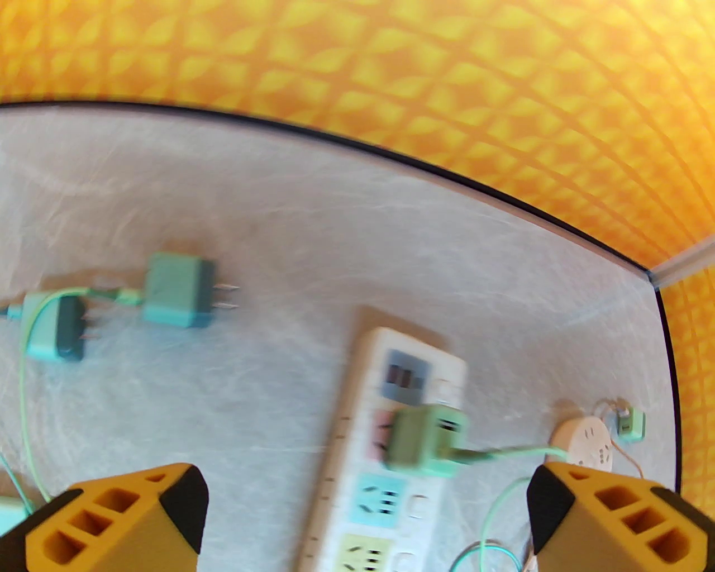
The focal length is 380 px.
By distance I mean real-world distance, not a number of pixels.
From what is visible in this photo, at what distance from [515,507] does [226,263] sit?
1.061ft

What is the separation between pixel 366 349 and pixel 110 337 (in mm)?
172

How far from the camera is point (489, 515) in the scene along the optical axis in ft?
0.87

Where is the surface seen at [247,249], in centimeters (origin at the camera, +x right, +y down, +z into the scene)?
(-7.9, -3.6, 26.5)

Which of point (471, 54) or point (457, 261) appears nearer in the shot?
point (471, 54)

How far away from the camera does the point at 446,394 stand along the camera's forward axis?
25.3cm

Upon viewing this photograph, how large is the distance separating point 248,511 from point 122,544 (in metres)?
0.17

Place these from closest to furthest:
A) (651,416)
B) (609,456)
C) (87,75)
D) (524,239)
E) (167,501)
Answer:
(167,501)
(87,75)
(609,456)
(524,239)
(651,416)

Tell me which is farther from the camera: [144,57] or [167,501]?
[144,57]

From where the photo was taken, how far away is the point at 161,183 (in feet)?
0.83

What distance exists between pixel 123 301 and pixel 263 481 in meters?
0.15

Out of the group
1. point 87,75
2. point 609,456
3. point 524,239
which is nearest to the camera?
point 87,75

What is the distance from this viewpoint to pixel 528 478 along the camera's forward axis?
0.30 meters

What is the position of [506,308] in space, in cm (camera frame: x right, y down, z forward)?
(15.0, 1.0, 35.4)

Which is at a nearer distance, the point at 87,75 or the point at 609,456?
the point at 87,75

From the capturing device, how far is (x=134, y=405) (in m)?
0.20

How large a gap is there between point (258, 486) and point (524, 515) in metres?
0.25

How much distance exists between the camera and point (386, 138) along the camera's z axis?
14.08 inches

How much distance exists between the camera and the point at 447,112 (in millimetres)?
322

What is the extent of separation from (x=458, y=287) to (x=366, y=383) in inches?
5.82

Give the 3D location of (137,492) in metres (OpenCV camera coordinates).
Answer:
(-0.054, 0.048, 0.070)

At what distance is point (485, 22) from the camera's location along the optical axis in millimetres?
222

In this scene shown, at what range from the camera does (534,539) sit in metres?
0.08
